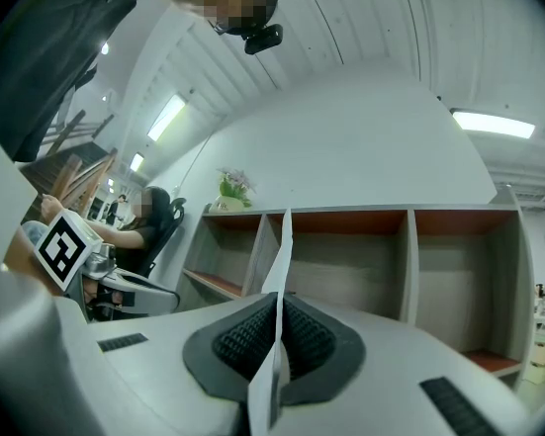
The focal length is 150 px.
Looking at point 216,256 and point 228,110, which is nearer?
point 216,256

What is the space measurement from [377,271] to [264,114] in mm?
1290

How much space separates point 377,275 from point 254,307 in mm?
341

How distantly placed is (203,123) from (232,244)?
82.22 inches

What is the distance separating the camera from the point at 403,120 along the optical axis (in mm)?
414

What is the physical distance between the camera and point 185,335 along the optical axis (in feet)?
0.15

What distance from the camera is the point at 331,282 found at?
34.2cm

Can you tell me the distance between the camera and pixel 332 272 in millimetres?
352

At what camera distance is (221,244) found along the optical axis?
2.000ft

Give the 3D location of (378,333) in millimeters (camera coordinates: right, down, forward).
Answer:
(45, 50, 46)

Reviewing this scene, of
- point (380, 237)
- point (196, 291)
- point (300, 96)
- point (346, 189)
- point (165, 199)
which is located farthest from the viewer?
point (300, 96)

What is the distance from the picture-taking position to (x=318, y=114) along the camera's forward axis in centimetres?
70.1

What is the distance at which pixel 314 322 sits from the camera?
68 millimetres

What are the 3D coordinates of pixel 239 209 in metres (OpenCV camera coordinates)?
(-0.121, -0.033, 0.546)

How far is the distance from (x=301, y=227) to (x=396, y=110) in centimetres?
69.2

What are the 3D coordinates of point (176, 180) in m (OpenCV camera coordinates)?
(-1.088, -0.420, 1.515)

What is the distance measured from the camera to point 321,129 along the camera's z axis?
627mm

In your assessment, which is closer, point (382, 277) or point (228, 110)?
point (382, 277)

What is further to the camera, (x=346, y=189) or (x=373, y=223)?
(x=346, y=189)

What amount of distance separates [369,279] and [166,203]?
3.246ft

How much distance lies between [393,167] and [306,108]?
2.314ft

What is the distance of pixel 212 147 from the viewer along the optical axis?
132.6cm

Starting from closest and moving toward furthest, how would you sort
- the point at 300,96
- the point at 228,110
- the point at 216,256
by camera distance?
the point at 216,256, the point at 300,96, the point at 228,110
